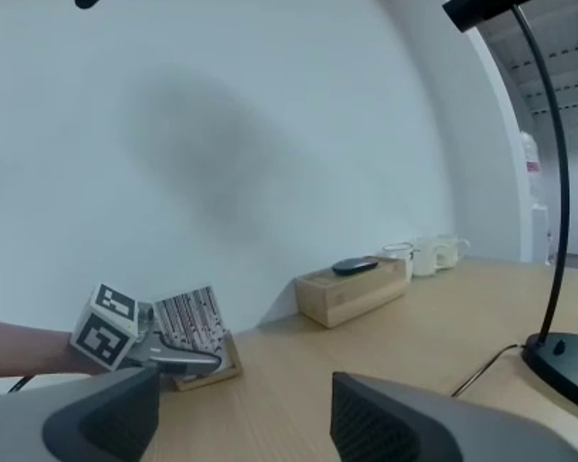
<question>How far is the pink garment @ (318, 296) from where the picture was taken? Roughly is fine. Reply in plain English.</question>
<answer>There isn't a pink garment in this view.</answer>
<question>Is a stand in the frame? (yes/no)</question>
<answer>Yes.</answer>
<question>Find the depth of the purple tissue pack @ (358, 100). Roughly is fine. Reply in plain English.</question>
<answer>I don't see a purple tissue pack.</answer>
<question>What depth does the camera see the spot at (345, 213) at? Roughly is fine. Reply in plain English.</question>
<answer>The camera sees the spot at (345, 213) at a depth of 53 cm.</answer>
